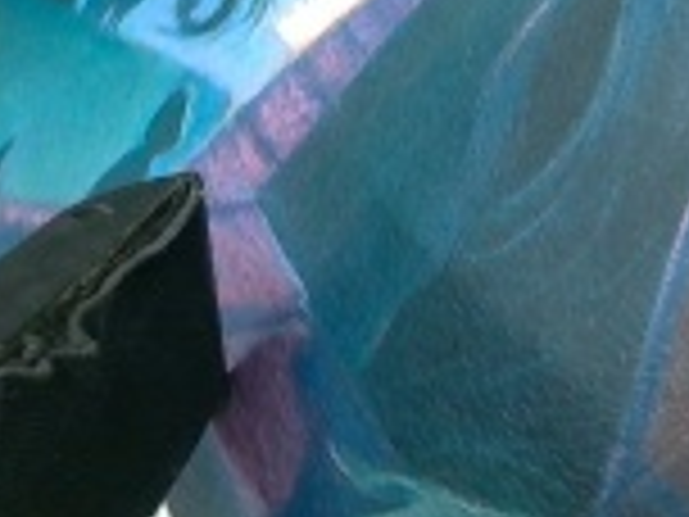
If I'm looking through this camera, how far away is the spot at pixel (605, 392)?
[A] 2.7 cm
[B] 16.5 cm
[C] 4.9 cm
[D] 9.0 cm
D
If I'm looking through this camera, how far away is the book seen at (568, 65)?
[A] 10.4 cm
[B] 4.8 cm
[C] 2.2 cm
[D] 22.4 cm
A
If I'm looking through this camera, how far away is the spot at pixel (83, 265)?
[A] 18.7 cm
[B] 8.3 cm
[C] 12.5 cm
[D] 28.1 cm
B
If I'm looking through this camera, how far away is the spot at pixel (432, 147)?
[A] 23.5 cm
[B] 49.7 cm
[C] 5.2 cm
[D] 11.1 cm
D
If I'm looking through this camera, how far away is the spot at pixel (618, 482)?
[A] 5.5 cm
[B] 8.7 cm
B
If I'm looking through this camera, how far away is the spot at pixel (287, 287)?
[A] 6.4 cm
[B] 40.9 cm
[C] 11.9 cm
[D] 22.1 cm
C
